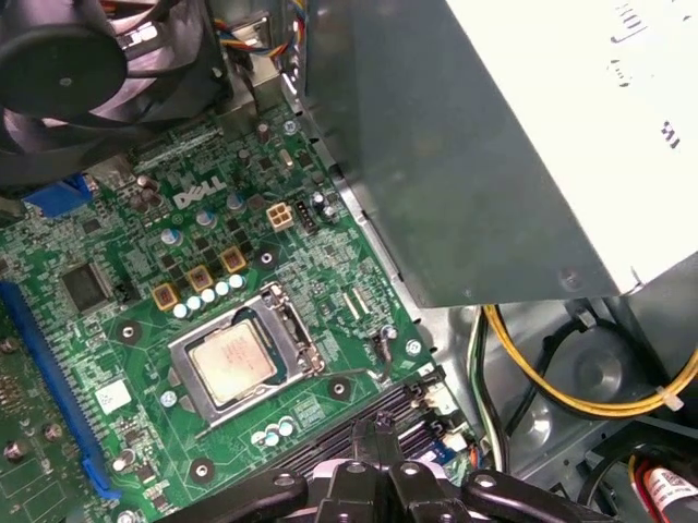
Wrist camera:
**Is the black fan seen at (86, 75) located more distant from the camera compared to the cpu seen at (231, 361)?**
no

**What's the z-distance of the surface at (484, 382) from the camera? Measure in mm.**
221 millimetres

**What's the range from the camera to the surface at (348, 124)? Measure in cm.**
18.9 centimetres

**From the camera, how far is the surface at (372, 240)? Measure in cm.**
23.5 centimetres

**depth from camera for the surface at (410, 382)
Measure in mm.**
216 millimetres

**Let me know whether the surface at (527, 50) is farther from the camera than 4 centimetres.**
yes

